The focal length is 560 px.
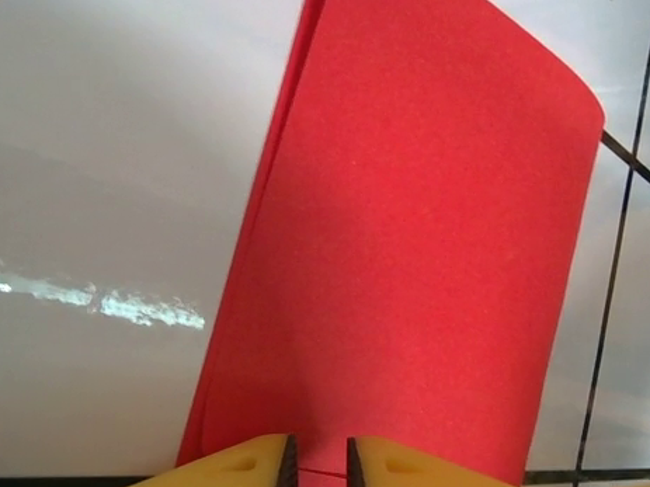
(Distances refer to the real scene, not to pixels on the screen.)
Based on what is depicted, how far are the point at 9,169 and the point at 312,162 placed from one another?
0.047 m

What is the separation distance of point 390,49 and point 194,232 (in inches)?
2.10

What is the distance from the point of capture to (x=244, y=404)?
90 mm

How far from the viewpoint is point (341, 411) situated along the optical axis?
0.104m

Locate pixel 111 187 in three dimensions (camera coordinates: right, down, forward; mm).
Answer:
(-29, -8, 75)

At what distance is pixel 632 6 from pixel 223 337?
6.54 inches

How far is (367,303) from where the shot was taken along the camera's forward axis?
0.353ft

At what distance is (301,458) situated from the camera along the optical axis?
0.096 m

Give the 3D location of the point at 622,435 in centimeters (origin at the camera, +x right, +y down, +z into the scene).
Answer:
(10.1, 6.5, 18.7)

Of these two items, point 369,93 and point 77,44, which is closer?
point 77,44

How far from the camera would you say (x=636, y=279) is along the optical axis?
0.187m

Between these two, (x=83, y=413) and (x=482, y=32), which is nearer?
(x=83, y=413)

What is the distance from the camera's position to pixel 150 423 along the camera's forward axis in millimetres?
80

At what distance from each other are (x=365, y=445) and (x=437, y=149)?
0.063m

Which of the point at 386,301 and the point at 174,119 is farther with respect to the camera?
the point at 386,301

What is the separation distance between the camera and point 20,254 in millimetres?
68

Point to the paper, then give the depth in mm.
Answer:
(416,242), 116 mm

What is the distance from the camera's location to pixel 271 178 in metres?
0.091
